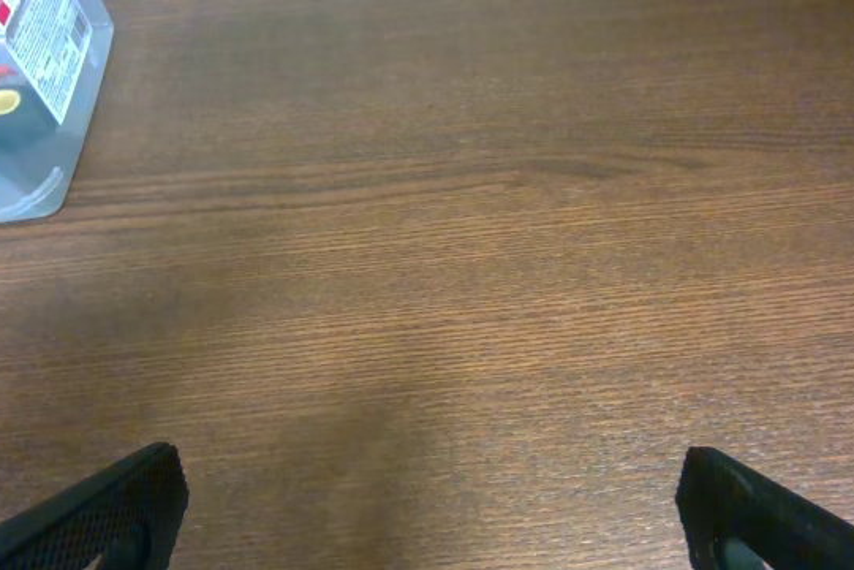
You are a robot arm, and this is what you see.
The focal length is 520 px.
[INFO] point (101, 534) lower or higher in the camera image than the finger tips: lower
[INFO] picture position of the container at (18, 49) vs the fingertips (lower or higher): higher
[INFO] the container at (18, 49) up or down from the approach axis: up
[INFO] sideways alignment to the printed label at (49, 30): 18.8 centimeters to the left
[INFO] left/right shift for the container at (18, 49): 18.0 centimeters to the left
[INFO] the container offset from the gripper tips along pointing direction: 17.0 centimeters
